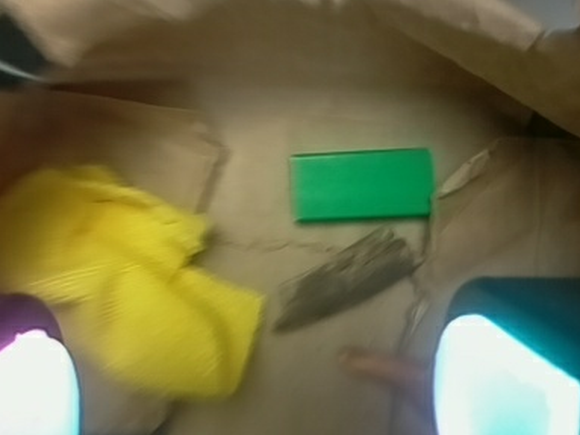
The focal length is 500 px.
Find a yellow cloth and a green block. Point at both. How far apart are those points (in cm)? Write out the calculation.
Yellow cloth: pixel (126, 273), depth ≈ 19.1 cm
Green block: pixel (359, 185), depth ≈ 21.8 cm
Gap in the image plane ≈ 10.1 cm
Depth gap = 21.8 - 19.1 = 2.7 cm
Straight-line distance = sqrt(gap in the image plane^2 + depth gap^2) = sqrt(10.1^2 + 2.7^2) = 10.5 cm
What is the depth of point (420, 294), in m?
0.22
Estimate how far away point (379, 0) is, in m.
0.15
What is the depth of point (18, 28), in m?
0.13
